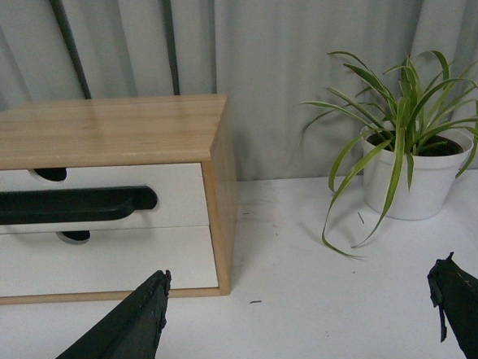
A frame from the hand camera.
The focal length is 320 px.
Locate any drawer and estimate the distance from the camera (inches).
[179, 182], 13.6 inches
